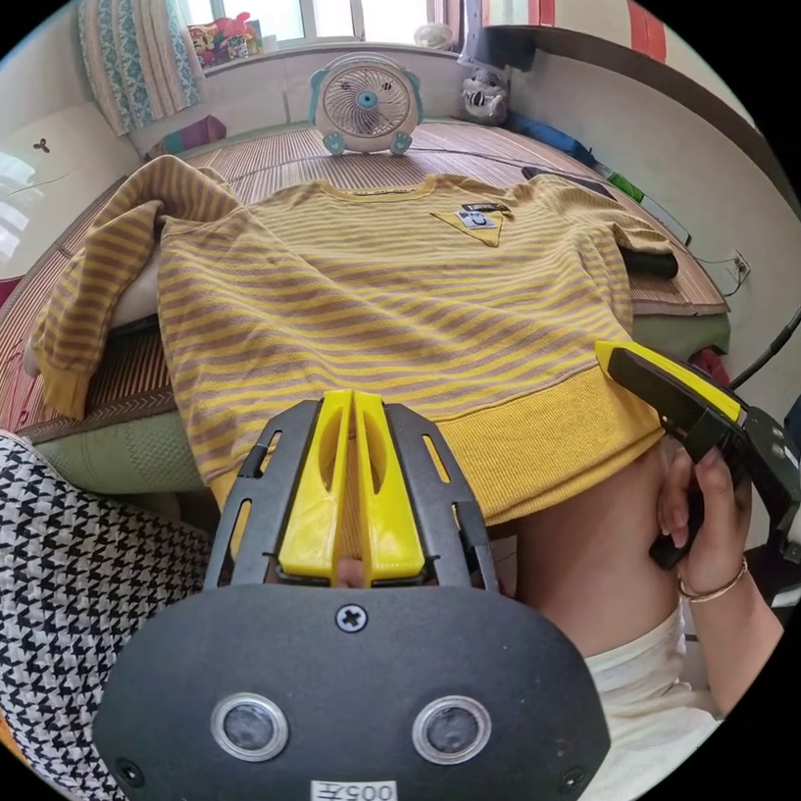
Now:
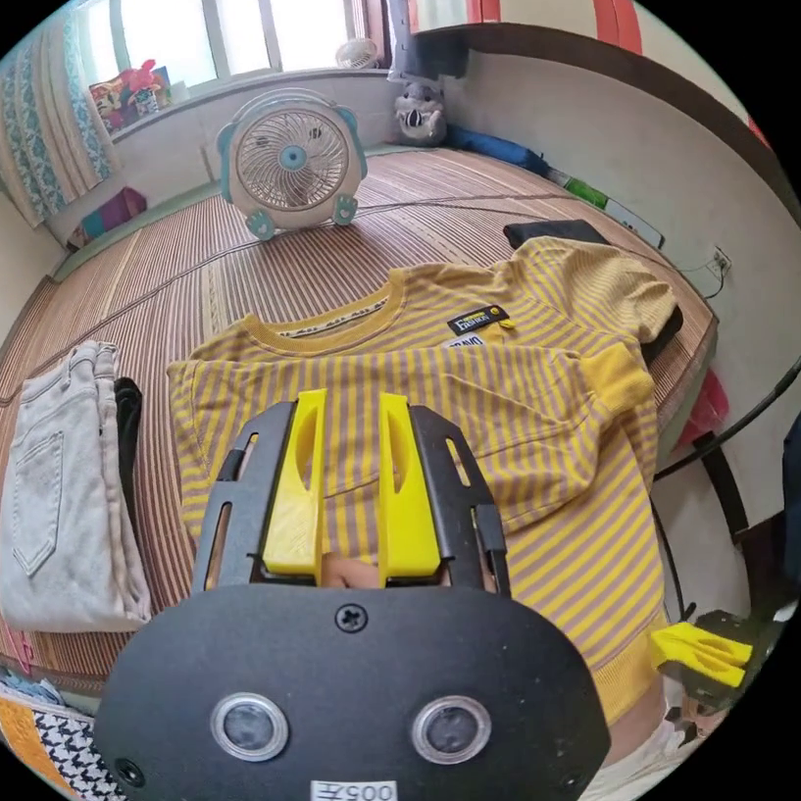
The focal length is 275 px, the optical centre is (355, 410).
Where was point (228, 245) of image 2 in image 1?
[305, 155]
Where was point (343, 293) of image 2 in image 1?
[390, 184]
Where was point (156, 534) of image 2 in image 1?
hidden
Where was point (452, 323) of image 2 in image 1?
[465, 205]
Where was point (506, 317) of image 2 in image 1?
[508, 210]
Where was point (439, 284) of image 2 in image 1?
[462, 188]
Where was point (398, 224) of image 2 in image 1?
[442, 160]
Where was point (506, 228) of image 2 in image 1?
[523, 168]
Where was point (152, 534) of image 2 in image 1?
hidden
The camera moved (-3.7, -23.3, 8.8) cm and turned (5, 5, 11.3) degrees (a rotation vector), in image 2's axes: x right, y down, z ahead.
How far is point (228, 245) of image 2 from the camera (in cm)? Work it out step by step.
In image 1: (305, 155)
Lens distortion: too large to triangulate
Estimated depth ~ 48.7 cm
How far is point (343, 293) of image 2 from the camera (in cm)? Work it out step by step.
In image 1: (390, 184)
Lens distortion: too large to triangulate
Estimated depth ~ 36.9 cm
